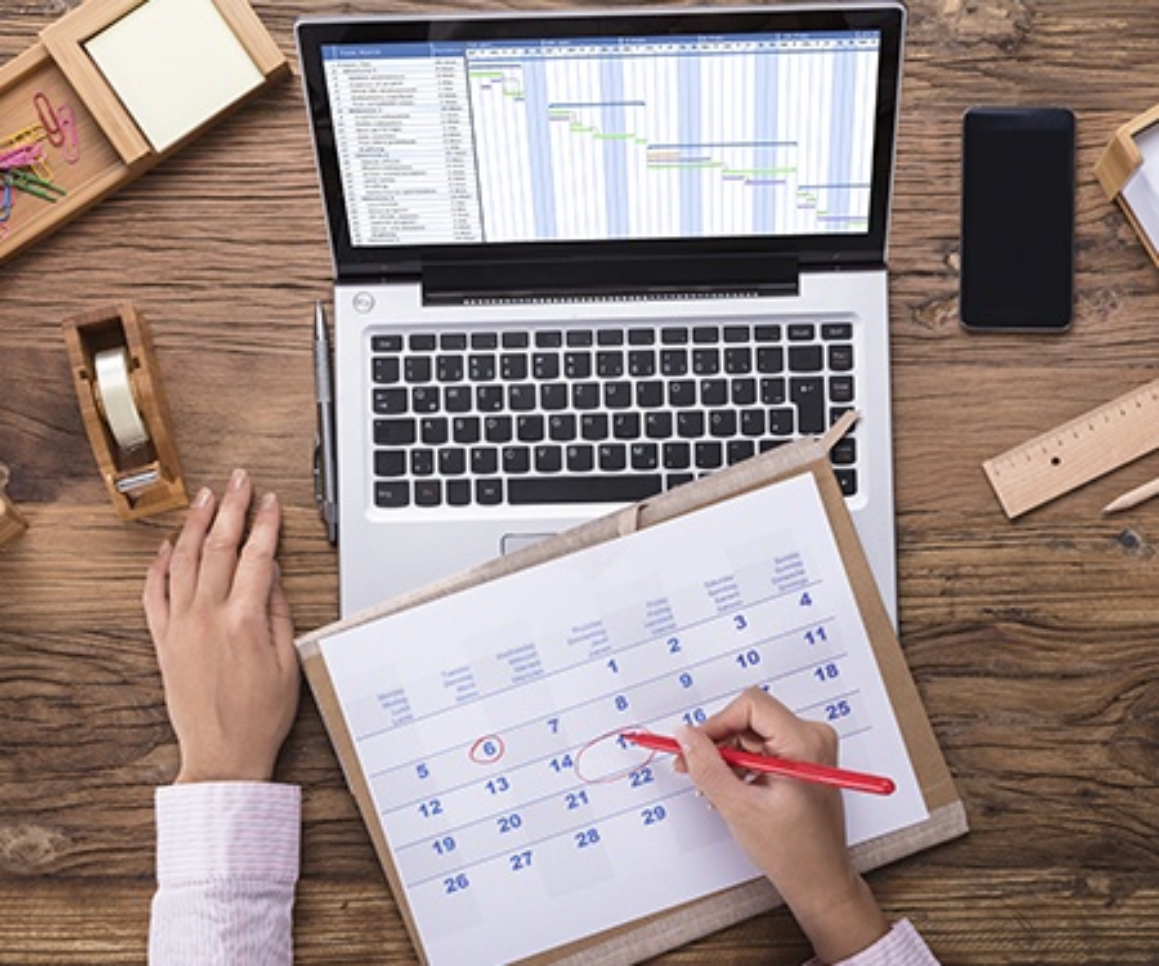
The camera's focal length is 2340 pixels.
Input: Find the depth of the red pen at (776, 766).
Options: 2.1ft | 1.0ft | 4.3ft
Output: 4.3ft
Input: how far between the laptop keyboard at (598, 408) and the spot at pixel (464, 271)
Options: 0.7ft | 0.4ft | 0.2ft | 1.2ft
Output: 0.4ft
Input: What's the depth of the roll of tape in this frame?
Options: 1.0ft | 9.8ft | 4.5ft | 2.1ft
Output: 4.5ft
